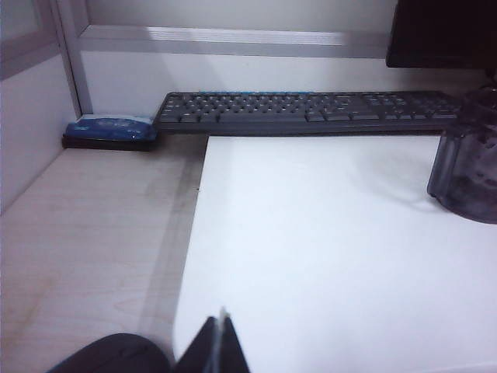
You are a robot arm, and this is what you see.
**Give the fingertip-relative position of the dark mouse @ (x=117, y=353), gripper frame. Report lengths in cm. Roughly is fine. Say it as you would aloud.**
eight centimetres left / twelve centimetres down / eight centimetres forward

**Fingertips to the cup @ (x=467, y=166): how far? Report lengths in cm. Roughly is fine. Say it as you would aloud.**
twenty-nine centimetres

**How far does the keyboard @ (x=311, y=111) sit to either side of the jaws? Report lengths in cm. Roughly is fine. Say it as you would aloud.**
eight centimetres right

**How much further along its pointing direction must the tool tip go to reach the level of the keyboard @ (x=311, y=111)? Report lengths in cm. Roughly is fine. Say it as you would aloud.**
forty centimetres

